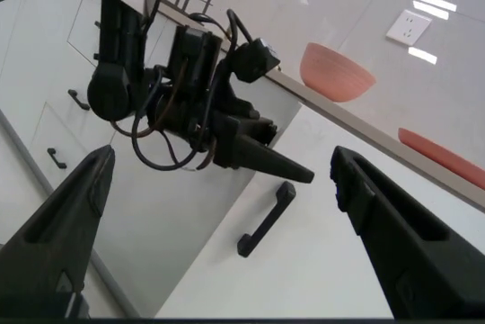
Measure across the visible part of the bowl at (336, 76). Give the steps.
Real span: about 13.3 cm
Edge pixels: (303, 57), (363, 93)
Span in pixels = sqrt((363 - 303)^2 + (93 - 57)^2) = 70 px
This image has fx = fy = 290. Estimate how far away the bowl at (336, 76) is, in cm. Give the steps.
Depth = focal length * real span / span in pixels = 290 * 13.3 / 70 = 55.1 cm
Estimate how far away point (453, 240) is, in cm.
7.4
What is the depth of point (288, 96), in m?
0.52
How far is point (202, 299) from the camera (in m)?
0.65
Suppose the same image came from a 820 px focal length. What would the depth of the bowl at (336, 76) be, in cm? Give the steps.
Depth = focal length * real span / span in pixels = 820 * 13.3 / 70 = 155.8 cm
